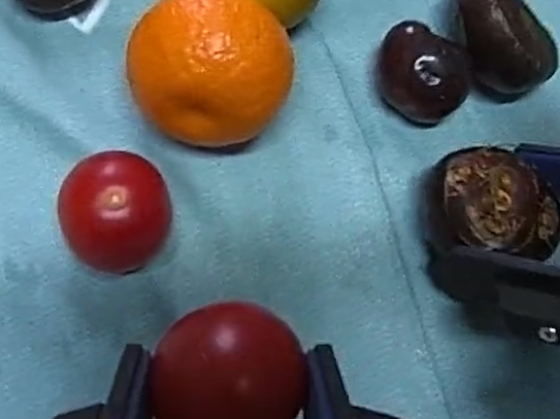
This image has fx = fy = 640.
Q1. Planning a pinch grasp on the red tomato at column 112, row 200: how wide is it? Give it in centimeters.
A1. about 2.8 centimetres

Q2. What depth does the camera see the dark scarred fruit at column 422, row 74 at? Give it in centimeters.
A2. about 18.6 centimetres

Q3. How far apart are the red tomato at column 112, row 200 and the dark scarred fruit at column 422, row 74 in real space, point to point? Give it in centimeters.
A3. about 10.2 centimetres

